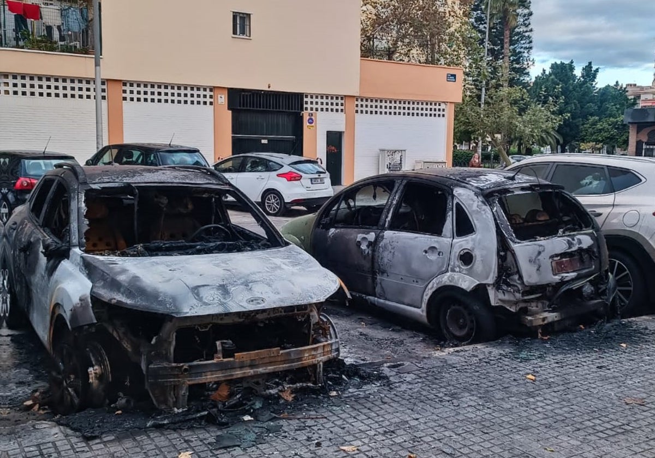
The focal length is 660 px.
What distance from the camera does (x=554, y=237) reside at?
618cm

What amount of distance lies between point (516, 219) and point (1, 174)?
10.2 metres

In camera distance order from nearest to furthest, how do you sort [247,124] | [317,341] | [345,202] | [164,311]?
[164,311] → [317,341] → [345,202] → [247,124]

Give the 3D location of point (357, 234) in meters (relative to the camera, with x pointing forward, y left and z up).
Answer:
(7.19, -0.33, -0.06)

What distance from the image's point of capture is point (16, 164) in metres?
12.7

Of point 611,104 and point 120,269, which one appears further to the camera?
point 611,104

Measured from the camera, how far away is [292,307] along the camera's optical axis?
4.57 metres

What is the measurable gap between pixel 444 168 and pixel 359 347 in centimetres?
227

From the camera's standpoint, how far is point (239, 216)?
1384 centimetres

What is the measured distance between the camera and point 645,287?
726 centimetres

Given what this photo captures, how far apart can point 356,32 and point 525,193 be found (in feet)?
67.6

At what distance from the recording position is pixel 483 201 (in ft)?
20.0

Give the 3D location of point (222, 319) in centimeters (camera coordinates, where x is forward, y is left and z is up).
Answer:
(429, 69, -59)

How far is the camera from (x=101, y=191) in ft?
17.9

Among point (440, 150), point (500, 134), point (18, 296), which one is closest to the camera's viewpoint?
point (18, 296)

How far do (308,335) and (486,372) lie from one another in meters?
1.58

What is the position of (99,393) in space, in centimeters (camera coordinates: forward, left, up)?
(432, 150, -109)

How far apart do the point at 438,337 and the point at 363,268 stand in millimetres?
1106

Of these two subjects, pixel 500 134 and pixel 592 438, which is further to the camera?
pixel 500 134

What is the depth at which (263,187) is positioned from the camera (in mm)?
16609

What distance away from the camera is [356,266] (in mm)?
7180

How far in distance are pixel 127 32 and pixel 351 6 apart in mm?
8843

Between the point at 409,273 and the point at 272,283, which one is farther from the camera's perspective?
the point at 409,273
